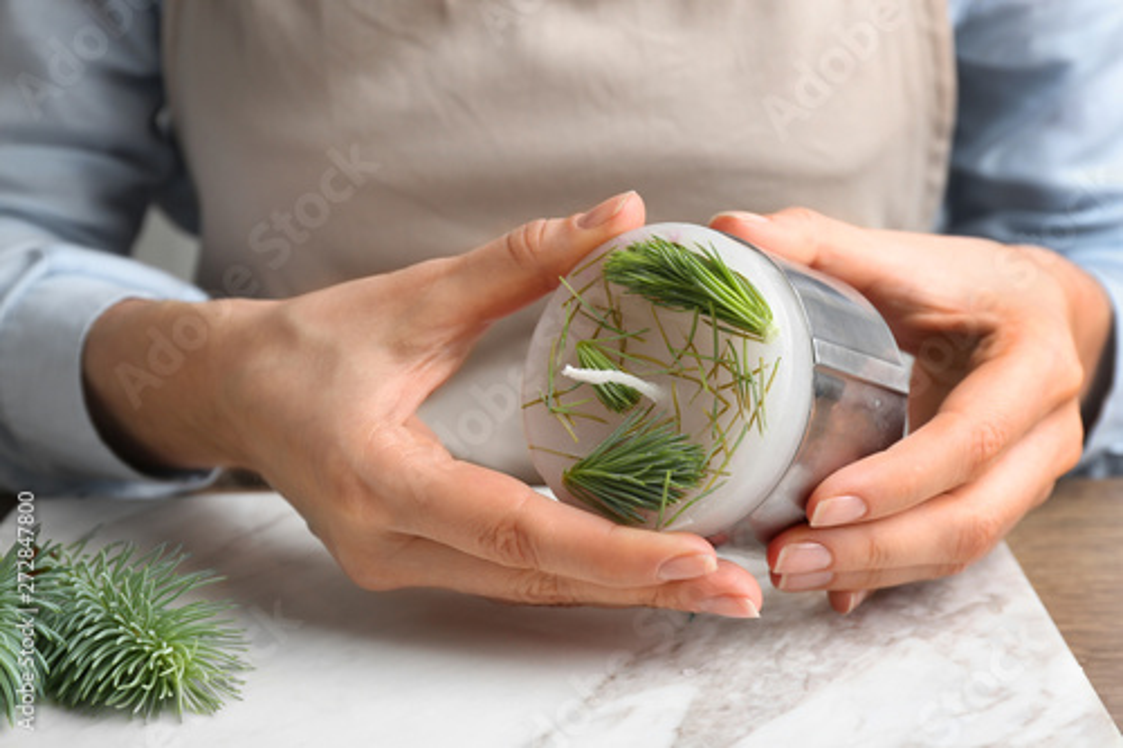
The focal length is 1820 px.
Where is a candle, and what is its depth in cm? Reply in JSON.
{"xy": [704, 382], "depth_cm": 46.8}
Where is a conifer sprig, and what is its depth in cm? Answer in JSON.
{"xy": [690, 284], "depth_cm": 46.8}
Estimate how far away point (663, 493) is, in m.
0.472
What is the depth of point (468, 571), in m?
0.520
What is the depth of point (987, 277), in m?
0.584
